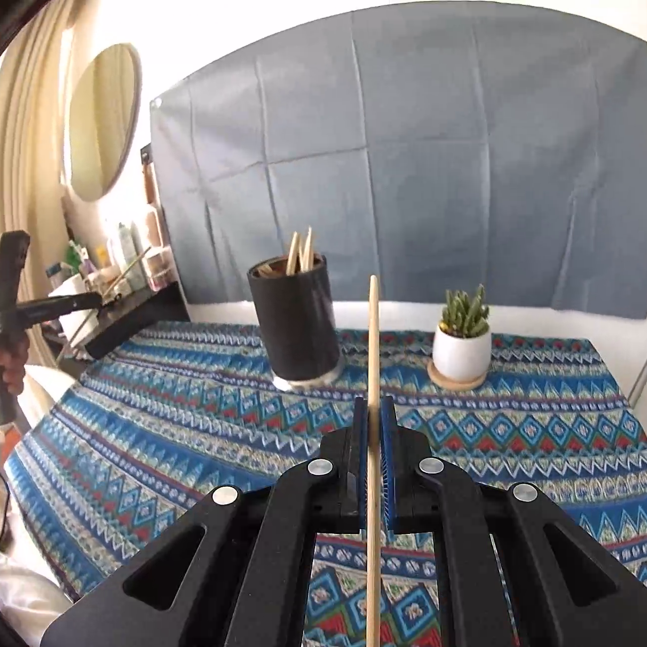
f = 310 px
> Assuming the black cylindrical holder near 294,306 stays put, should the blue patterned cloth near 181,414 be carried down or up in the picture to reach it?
up
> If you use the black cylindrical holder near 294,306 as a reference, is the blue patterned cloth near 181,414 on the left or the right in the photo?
left
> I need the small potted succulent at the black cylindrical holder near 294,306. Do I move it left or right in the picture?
left
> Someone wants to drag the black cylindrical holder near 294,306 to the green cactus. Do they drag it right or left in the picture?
right
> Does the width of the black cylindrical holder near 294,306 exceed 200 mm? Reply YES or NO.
NO
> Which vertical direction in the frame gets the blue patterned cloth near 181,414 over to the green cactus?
up
